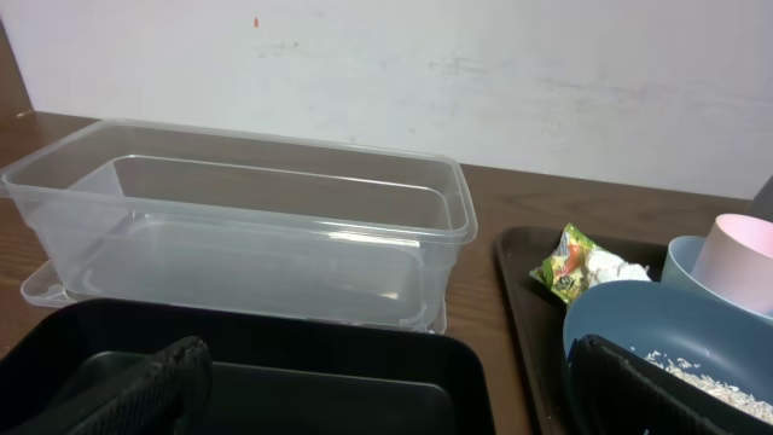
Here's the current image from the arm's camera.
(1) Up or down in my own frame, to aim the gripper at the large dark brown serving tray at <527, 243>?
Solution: down
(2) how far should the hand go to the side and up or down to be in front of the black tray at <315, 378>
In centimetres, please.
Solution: left by 4.9 cm, down by 14.1 cm
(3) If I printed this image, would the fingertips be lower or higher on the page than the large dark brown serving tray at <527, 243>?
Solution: lower
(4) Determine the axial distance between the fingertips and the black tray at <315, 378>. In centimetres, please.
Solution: ~11.9 cm
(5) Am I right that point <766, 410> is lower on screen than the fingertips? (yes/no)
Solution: yes
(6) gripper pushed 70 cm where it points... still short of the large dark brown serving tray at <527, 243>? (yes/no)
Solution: no
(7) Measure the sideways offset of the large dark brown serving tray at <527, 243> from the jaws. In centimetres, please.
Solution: right by 15.0 cm
